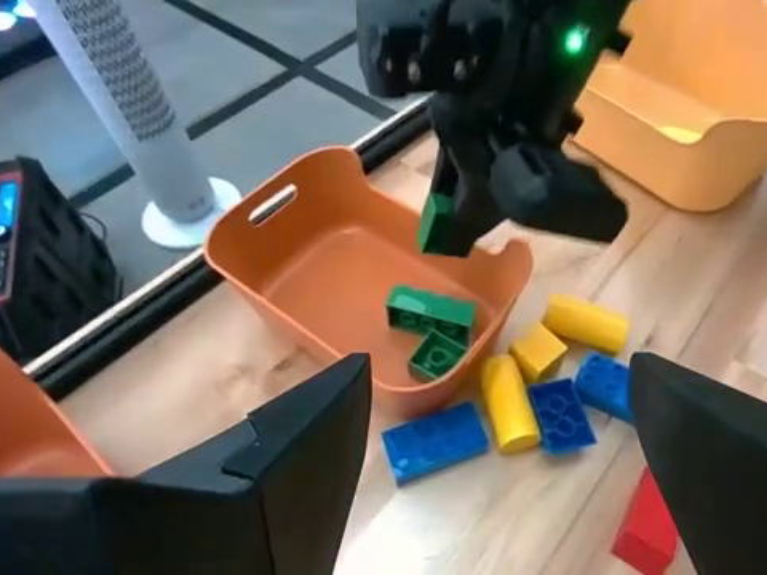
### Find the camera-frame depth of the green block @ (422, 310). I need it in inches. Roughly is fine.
15 inches.

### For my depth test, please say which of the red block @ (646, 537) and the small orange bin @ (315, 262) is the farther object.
The small orange bin.

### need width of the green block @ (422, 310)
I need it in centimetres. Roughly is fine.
3 centimetres.

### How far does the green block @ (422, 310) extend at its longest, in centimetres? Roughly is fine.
6 centimetres.

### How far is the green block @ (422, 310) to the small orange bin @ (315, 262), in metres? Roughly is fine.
0.12 metres.

